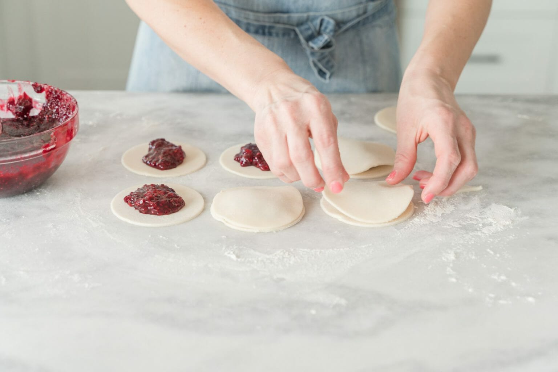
Prompt: Give the depth of the stacked dough rounds seen at 370,204 relative to the camera. Answer in a sentence.
Response: The range from the camera to the stacked dough rounds seen at 370,204 is 84 cm.

Prompt: Ranking the spot at 439,291 and the spot at 556,145 by distance from the camera, which comes out farther? Answer in a sentence.
Response: Looking at the spot at 439,291 and the spot at 556,145, the one further back is the spot at 556,145.

Prompt: What's the range from the camera to the spot at 256,216? Answer in a sentence.
Response: The distance between the lens and the spot at 256,216 is 81 cm.

Prompt: How much distance separates the camera from the spot at 557,296? Answer in a sentence.
Response: From the lens, the spot at 557,296 is about 73 cm away.

